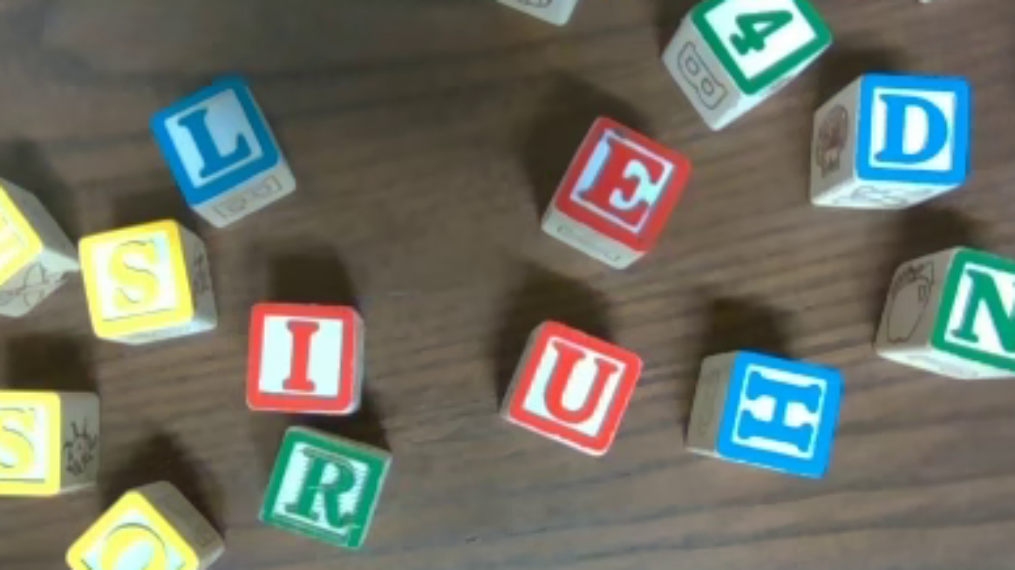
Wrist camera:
In comparison with the green block located at <330, 469>, is the blue block located at <783, 398> positioned left or right in the photo?

right

Is the width of the blue block located at <783, 398> smaller than 4.9 centimeters?

Yes.

Check this for me: is the green block located at <330, 469> narrower than 1 centimeter?

No.

